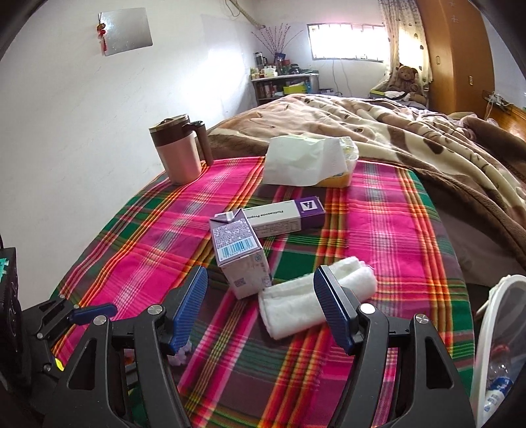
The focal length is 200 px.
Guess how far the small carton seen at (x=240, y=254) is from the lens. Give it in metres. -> Maybe 0.152 m.
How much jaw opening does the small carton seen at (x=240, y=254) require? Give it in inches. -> It measures about 1.4 in.
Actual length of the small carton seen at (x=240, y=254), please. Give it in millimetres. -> I make the small carton seen at (x=240, y=254) about 85 mm.
